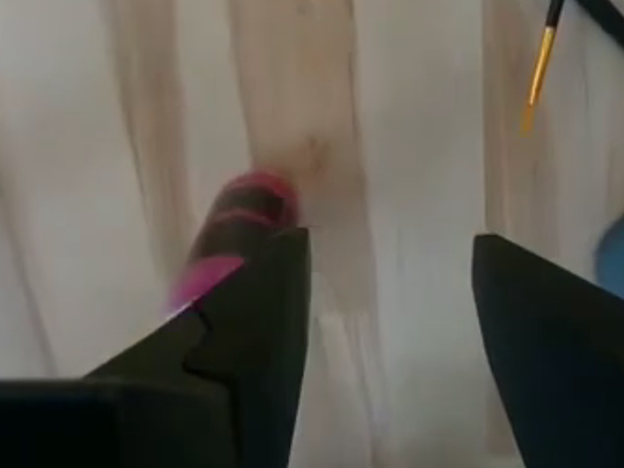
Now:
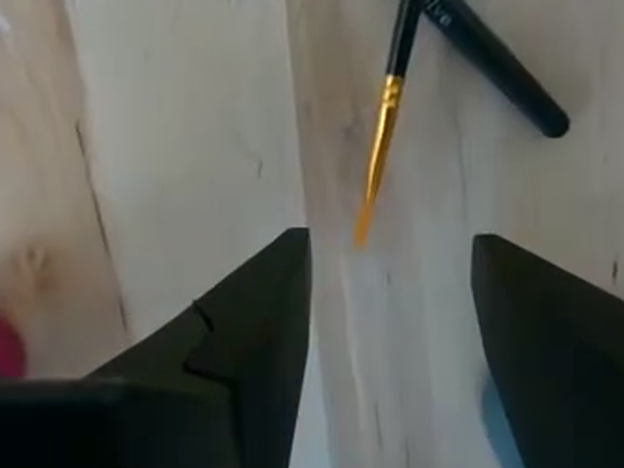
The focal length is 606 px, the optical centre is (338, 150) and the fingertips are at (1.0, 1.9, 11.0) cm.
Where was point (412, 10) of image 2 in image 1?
out of view
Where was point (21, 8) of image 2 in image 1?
out of view
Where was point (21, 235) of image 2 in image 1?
[308, 132]
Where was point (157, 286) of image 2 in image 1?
[386, 167]
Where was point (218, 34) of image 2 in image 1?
[439, 3]
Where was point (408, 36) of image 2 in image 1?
[559, 3]
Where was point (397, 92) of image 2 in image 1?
[550, 37]
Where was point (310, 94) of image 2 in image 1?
[491, 39]
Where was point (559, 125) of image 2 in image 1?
out of view
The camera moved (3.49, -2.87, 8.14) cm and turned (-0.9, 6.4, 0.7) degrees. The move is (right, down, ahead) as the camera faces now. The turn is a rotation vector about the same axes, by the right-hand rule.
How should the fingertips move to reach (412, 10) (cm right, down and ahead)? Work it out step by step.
Match in image 1: out of view, so can't triangulate
Estimated depth ≈ 11.8 cm
Right of the camera = (x - centre x) × depth / focal length = (412 - 338) × 11.8 / 606 = 1.4 cm
Down from the camera = (y - centre y) × depth / focal length = (10 - 150) × 11.8 / 606 = -2.7 cm
Offset = (right, down, depth) - fingertips = (1.4, -2.7, 11.8) - (1.0, 1.9, 11.0) = (0.4, -4.6, 0.8) cm
Between the fingers? no
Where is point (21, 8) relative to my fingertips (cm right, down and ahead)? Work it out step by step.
Match in image 1: out of view, so can't triangulate
Estimated depth ≈ 11.6 cm
Right of the camera = (x - centre x) × depth / focal length = (21 - 338) × 11.6 / 606 = -6.1 cm
Down from the camera = (y - centre y) × depth / focal length = (8 - 150) × 11.6 / 606 = -2.7 cm
Offset = (right, down, depth) - fingertips = (-6.1, -2.7, 11.6) - (1.0, 1.9, 11.0) = (-7.1, -4.6, 0.6) cm
Between the fingers? no
